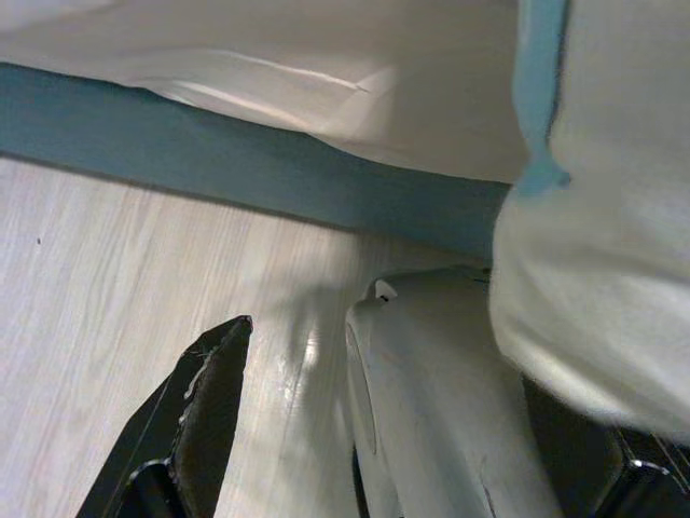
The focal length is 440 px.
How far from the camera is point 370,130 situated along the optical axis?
0.210 meters

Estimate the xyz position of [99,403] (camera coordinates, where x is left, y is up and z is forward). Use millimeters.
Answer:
(270, -156, 472)

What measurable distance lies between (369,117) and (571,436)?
159mm

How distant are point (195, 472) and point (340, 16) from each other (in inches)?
5.23

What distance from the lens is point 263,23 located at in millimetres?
150

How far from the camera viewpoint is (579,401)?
72 mm

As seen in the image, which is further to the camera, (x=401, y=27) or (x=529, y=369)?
(x=401, y=27)

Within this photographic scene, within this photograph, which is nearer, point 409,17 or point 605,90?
point 605,90

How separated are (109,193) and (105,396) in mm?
229

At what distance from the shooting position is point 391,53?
152 mm

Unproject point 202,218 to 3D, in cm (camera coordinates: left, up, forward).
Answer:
(16.8, 4.6, 50.4)

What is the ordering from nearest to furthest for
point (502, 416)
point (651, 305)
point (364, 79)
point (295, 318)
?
point (651, 305)
point (502, 416)
point (364, 79)
point (295, 318)

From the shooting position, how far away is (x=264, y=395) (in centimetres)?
47.6

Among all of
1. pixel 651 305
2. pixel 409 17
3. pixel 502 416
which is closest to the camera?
pixel 651 305

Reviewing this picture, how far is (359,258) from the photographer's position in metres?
0.494

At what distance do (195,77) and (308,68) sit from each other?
63 mm

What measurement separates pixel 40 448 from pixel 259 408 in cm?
23.6

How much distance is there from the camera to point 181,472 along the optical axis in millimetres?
70

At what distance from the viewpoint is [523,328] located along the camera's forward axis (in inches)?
3.07

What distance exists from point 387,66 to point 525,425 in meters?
0.128

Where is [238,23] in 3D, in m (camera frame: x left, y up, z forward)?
(0.039, 0.083, 0.153)

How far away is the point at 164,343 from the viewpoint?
48.1 centimetres

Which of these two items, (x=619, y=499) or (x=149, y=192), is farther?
(x=149, y=192)
